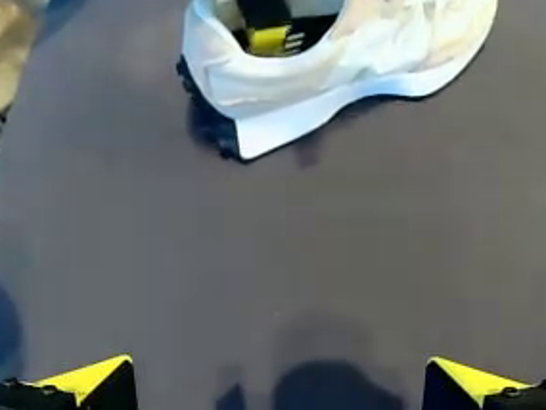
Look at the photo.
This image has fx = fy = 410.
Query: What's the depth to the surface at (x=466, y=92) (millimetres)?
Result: 309 mm
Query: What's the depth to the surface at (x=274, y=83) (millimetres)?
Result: 248 mm
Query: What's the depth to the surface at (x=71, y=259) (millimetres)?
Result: 306 mm
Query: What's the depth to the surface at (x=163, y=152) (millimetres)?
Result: 327 mm
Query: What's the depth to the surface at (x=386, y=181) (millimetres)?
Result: 293 mm
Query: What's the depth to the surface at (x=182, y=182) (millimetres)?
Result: 314 mm
